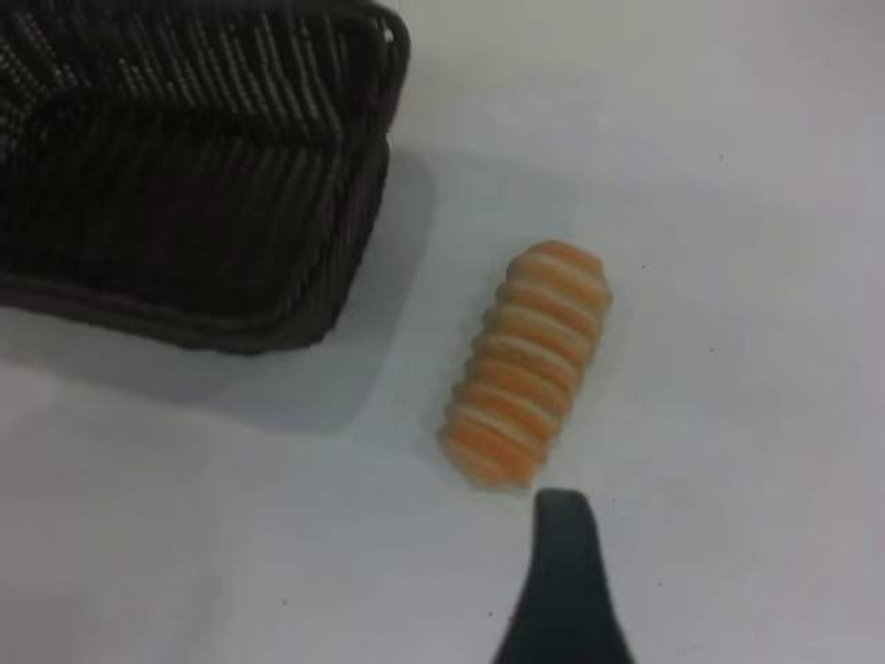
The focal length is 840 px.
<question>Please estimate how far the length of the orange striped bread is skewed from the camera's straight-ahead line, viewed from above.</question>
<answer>28°.</answer>
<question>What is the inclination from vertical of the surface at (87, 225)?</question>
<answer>88°.</answer>
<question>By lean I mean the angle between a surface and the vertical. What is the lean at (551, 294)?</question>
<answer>80°.</answer>
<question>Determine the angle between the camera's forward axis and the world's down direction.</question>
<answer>25°.</answer>
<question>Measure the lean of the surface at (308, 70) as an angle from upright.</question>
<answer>3°.</answer>
